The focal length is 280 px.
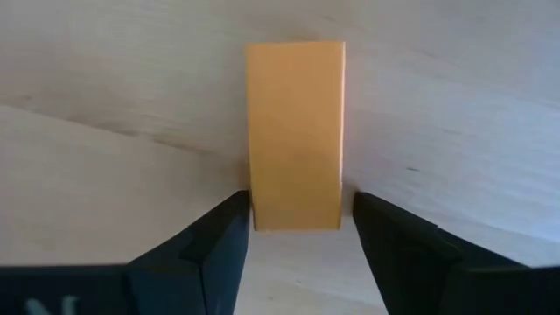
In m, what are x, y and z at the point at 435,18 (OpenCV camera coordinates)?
(0.047, -0.042, 0.085)

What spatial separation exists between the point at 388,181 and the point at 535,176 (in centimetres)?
5.0

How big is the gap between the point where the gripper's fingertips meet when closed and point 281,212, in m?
0.018

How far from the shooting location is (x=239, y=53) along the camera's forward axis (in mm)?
92

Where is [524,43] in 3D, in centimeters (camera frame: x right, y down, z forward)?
(7.5, -3.4, 8.6)

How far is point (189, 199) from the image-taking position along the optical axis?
10.8cm

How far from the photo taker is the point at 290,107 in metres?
0.087

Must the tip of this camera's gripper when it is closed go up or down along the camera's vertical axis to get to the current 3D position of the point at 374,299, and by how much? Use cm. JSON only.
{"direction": "down", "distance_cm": 4.1}

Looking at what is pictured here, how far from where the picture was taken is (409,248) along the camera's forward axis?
72 mm

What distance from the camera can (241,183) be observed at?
0.105m

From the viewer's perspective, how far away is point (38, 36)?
0.309 feet

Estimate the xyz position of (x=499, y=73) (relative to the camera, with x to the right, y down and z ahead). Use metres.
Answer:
(0.070, -0.026, 0.089)

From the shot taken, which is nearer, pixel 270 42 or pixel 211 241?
pixel 211 241

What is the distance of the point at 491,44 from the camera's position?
86mm

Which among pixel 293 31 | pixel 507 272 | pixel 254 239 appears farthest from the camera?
pixel 254 239

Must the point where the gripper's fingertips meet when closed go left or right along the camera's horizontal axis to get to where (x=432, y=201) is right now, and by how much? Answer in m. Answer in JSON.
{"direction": "right", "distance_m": 0.045}

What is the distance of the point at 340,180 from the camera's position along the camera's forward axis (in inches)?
3.62

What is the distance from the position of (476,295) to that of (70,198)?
134 mm

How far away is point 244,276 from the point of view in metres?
0.116

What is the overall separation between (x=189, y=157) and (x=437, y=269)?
8.3 cm

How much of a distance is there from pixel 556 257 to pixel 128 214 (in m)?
0.166

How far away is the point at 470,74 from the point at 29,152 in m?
0.159

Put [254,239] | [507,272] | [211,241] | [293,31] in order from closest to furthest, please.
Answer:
[507,272]
[211,241]
[293,31]
[254,239]

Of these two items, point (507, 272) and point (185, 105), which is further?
point (185, 105)

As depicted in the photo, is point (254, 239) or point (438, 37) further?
point (254, 239)

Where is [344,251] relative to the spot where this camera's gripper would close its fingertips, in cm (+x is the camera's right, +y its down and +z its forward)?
(1.5, 1.9, 0.1)
